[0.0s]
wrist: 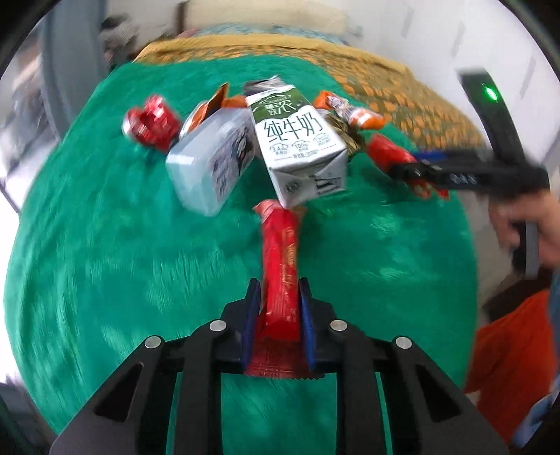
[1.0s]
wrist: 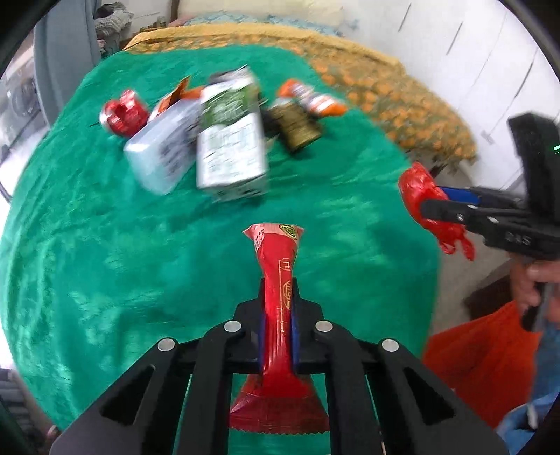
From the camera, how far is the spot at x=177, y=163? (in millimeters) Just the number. 184
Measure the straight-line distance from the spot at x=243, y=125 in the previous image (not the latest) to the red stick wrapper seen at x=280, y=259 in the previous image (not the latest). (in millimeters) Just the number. 122
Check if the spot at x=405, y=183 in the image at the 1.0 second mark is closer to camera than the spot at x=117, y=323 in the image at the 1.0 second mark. Nope.
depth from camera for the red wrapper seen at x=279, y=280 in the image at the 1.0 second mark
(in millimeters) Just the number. 107
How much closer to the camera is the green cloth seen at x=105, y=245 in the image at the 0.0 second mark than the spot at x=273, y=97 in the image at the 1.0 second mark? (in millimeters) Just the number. 188
